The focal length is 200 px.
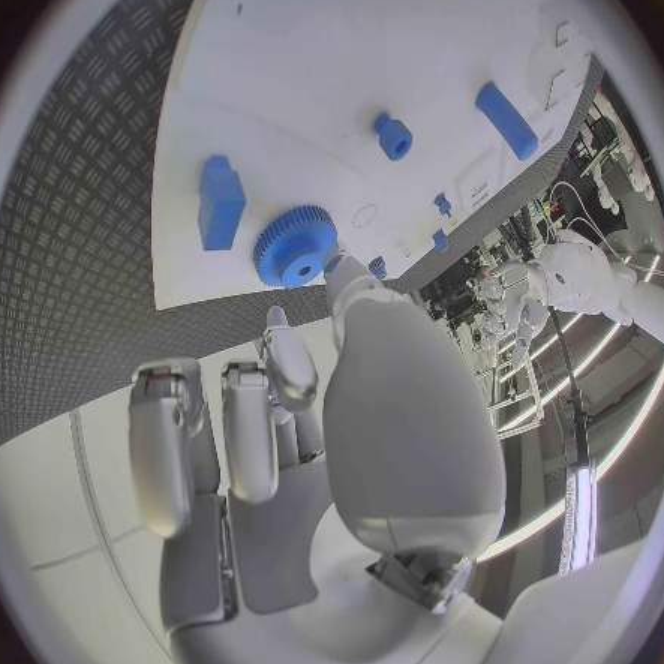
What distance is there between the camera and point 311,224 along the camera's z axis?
0.386ft

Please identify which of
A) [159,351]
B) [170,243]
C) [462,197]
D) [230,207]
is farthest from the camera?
[462,197]

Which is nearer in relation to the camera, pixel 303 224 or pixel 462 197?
pixel 303 224

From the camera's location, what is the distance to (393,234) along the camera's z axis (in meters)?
0.217

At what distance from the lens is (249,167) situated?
7.7 centimetres

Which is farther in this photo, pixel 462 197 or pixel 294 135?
pixel 462 197

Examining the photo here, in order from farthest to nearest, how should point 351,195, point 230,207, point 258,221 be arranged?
point 351,195 > point 258,221 > point 230,207

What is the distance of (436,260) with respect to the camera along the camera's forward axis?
0.454m

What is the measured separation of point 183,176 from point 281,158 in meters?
0.044

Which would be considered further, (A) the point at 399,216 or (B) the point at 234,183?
(A) the point at 399,216

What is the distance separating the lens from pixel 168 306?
4.74 inches

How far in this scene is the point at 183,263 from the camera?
0.327 ft

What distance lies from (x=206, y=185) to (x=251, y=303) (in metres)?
0.138

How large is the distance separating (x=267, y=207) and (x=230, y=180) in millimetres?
42

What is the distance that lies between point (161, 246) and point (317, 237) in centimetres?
9.3

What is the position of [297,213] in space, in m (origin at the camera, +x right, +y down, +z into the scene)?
(-0.021, -0.057, 0.113)

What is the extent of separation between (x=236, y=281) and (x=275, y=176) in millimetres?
80

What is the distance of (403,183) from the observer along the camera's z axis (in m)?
0.142

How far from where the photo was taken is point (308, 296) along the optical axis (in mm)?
254

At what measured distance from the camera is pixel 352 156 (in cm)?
9.9

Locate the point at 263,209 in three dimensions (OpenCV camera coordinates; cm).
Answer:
(-3.9, -5.6, 10.3)

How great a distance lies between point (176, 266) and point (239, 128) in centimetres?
7.5

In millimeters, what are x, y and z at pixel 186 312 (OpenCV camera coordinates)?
(-122, -14, 145)
